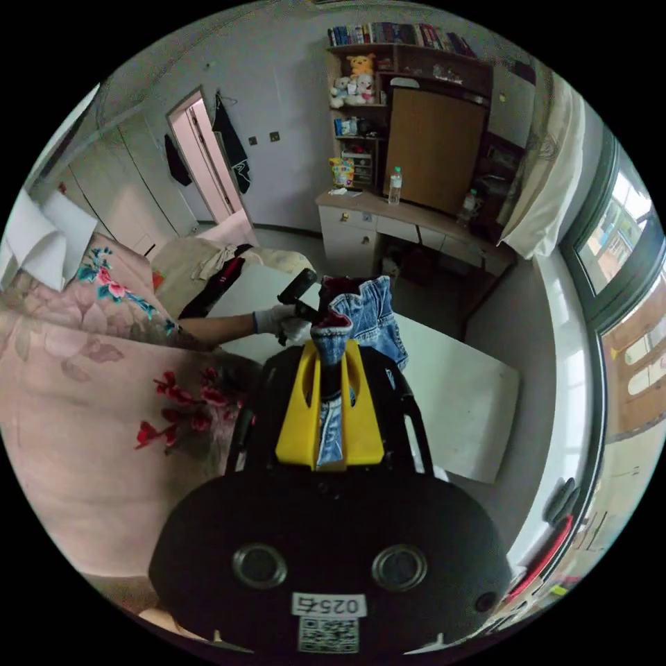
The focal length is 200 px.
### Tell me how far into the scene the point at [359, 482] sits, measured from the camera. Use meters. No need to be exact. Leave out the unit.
0.05

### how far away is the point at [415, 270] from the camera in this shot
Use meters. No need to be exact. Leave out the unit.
1.45

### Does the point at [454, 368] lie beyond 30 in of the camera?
No.

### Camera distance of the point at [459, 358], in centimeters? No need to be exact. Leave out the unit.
56

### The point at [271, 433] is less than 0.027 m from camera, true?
No.

